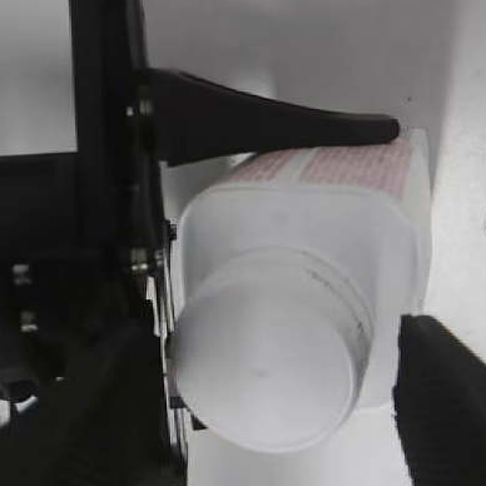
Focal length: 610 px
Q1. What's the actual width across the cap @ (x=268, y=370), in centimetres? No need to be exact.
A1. 3cm.

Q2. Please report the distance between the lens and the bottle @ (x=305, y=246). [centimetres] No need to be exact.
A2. 12cm.

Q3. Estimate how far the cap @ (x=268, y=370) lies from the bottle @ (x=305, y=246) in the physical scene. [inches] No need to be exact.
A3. 1in.

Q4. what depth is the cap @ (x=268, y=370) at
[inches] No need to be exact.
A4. 4in.

